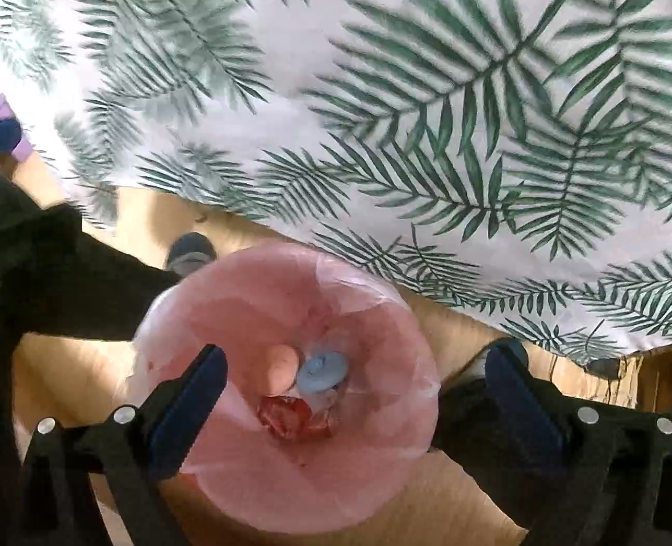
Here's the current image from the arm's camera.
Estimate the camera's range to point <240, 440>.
Around 15.3 in.
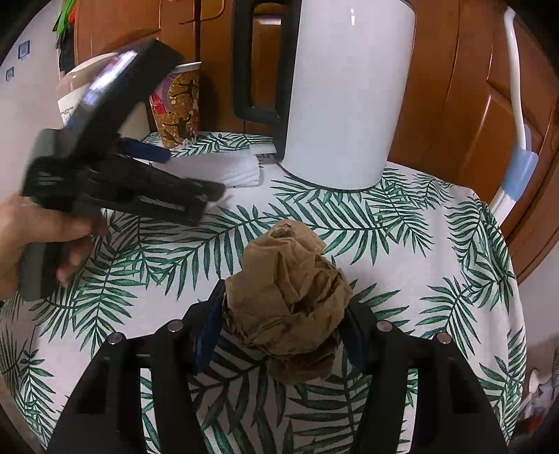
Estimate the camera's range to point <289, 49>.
Around 5.6 in.
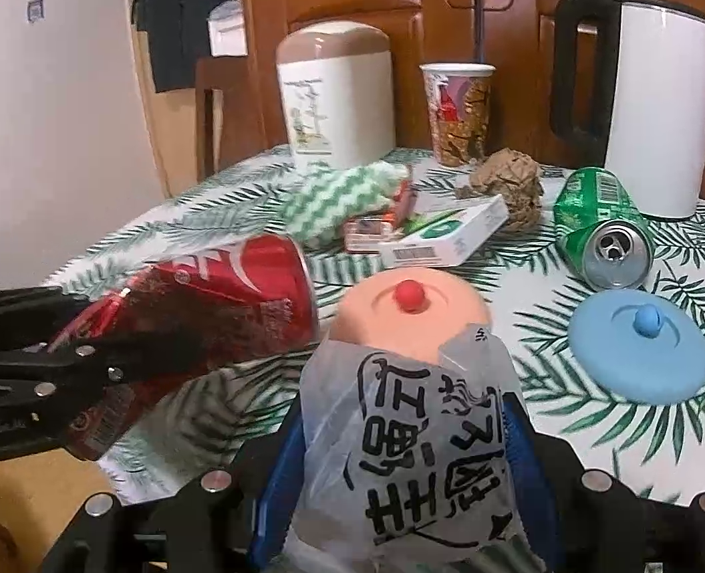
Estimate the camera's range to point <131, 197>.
Around 72.0 in.
